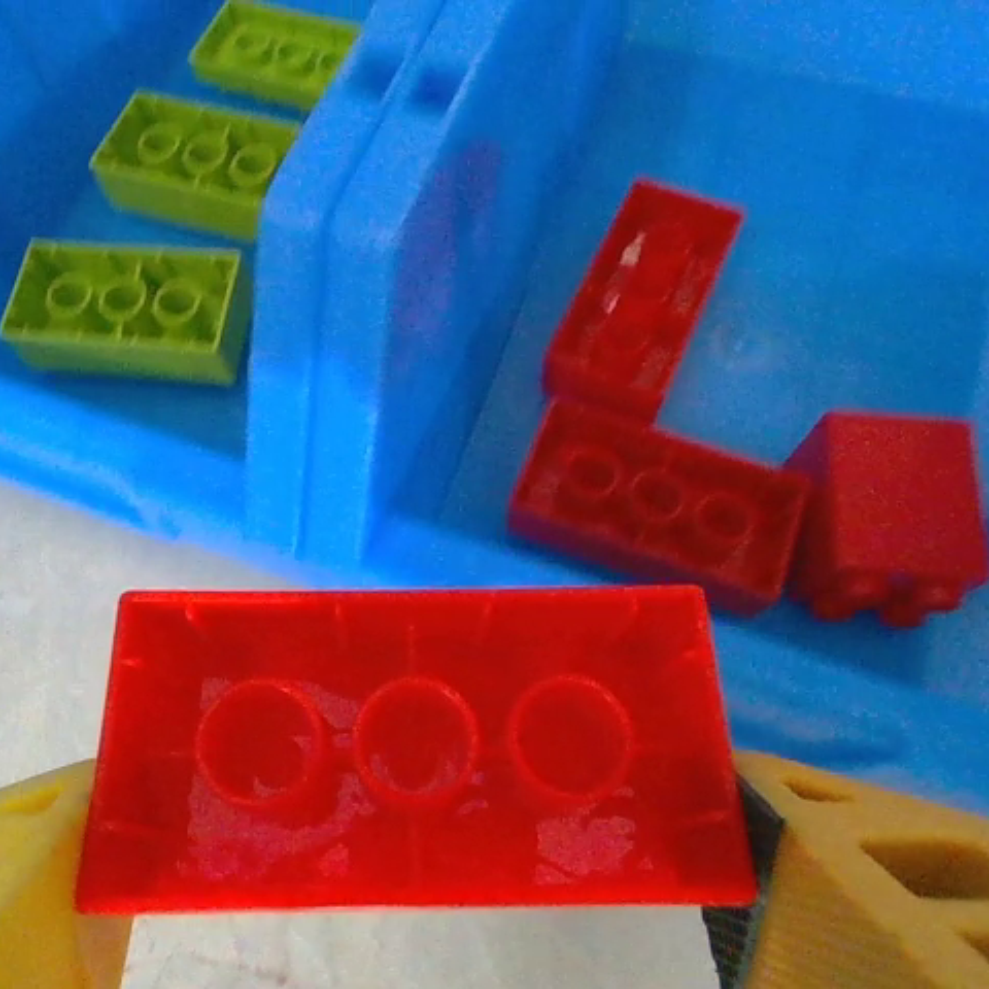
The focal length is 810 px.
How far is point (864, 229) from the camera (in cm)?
24.5
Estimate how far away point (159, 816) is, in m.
0.080
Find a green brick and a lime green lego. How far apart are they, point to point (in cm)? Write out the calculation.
Green brick: at (182, 163), depth: about 24.9 cm
Lime green lego: at (95, 308), depth: about 22.9 cm
Gap across the image: about 5.3 cm
Depth gap = 24.9 - 22.9 = 2.0 cm
Straight-line distance = sqrt(gap across the image^2 + depth gap^2) = sqrt(5.3^2 + 2.0^2) = 5.7 cm
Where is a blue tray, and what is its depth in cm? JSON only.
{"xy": [893, 145], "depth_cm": 25.5}
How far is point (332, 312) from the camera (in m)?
0.128
